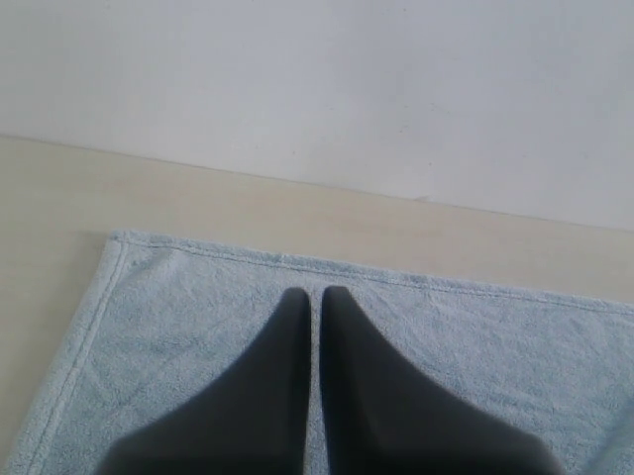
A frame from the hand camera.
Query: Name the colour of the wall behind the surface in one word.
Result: White
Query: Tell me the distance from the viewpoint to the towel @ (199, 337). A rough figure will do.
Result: 0.43 metres.
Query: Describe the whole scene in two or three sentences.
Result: A light blue-grey cloth with a stitched hem lies flat on a pale, wood-coloured surface in front of a plain whitish wall. Two dark, tapered gripper fingers reach in from the bottom of the view, and nothing is held between them.
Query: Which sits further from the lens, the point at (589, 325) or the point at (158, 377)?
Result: The point at (589, 325).
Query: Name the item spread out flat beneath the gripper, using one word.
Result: Cloth
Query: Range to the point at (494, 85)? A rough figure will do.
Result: 0.66 metres.
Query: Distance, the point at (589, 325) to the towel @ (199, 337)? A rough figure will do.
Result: 0.46 metres.
